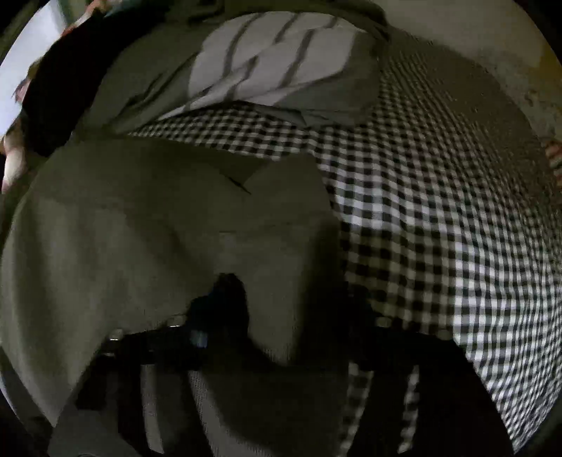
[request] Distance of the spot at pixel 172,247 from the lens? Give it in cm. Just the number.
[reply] 14.3
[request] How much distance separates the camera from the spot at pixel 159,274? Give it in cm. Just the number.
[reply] 13.1
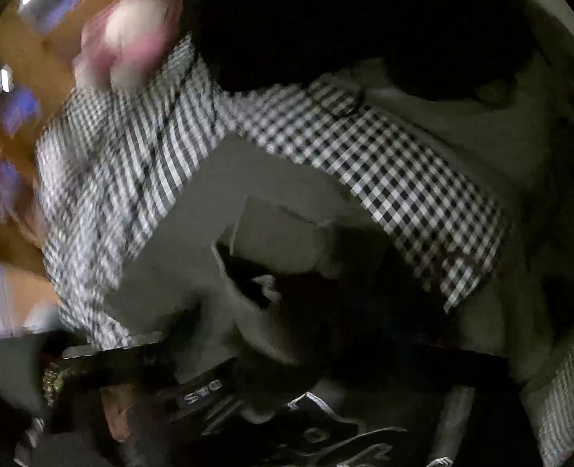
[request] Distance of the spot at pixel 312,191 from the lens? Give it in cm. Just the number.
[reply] 27.8
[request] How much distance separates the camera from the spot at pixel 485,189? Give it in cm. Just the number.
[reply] 23.0
